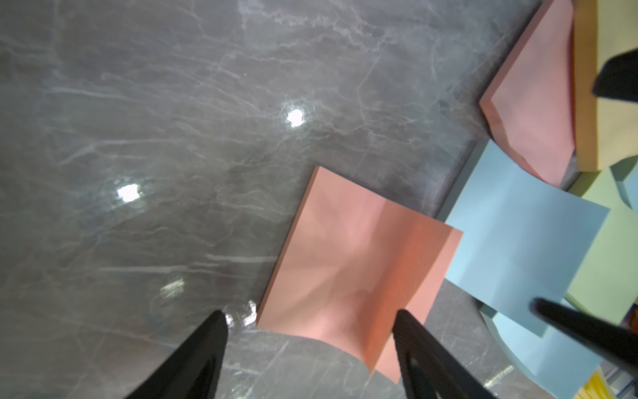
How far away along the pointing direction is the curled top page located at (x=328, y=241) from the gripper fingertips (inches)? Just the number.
1.0
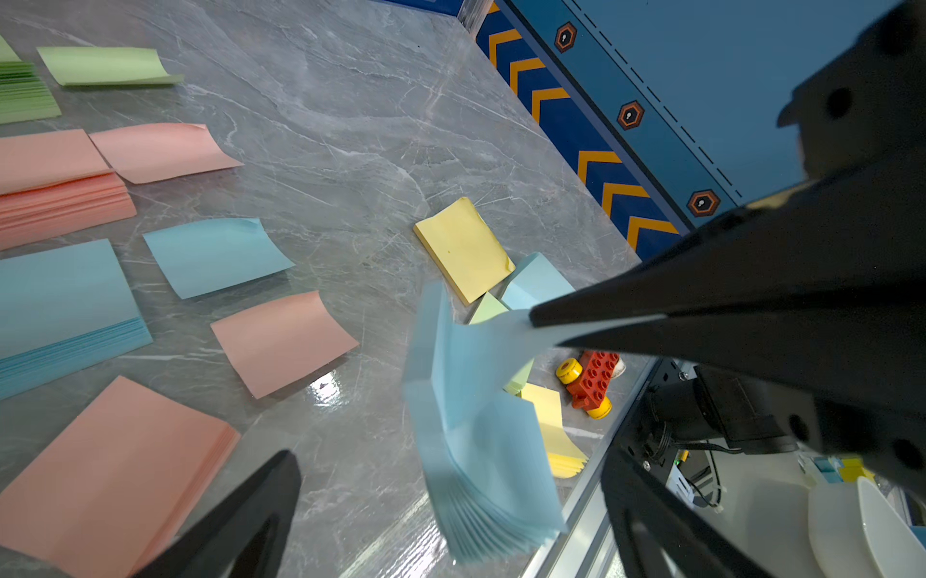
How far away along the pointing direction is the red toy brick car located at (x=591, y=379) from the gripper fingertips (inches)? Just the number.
8.2
